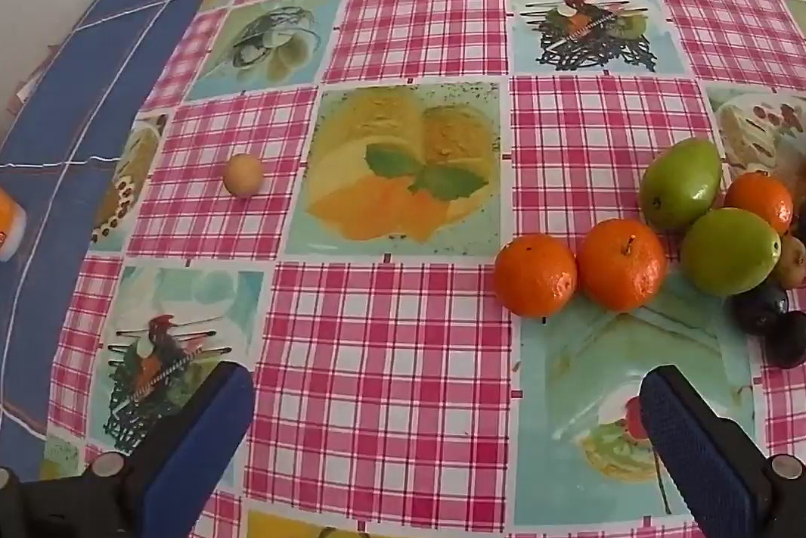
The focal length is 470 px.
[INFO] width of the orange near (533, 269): 3.5 cm.
